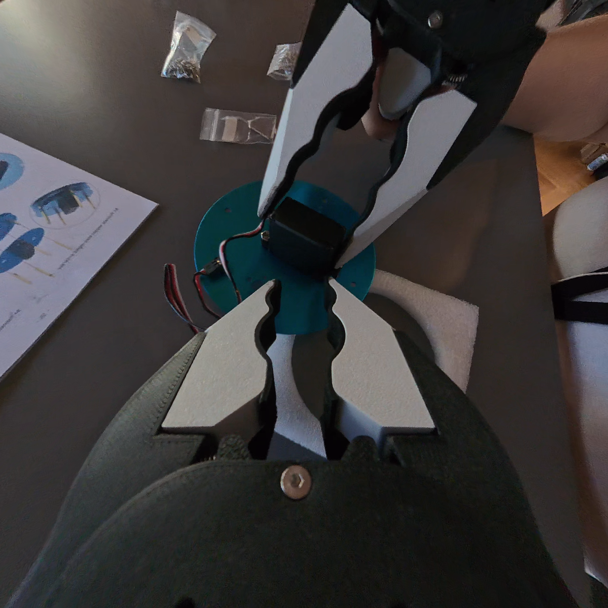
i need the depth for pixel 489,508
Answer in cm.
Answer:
4.9 centimeters, roughly.
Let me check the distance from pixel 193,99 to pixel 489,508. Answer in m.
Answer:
0.335 meters
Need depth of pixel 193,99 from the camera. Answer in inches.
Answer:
Somewhere near 9.6 inches.
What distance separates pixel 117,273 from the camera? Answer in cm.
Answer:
17.4 centimeters.
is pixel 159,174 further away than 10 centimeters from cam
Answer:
yep
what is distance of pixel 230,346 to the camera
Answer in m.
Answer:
The camera is 0.088 meters from pixel 230,346.
